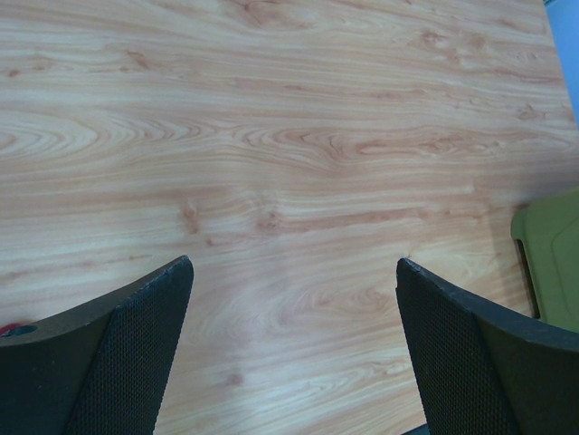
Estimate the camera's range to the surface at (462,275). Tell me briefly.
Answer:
Estimated at 50.9cm.
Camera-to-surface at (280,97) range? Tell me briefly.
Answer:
44.0cm.
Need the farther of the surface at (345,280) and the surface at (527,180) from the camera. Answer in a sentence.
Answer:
It would be the surface at (527,180).
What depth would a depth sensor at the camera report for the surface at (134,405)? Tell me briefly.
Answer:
Somewhere near 9.7cm.
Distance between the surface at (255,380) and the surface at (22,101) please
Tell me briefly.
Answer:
Looks like 35.2cm.
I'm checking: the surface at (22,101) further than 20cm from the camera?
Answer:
yes
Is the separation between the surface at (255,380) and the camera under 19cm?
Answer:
no
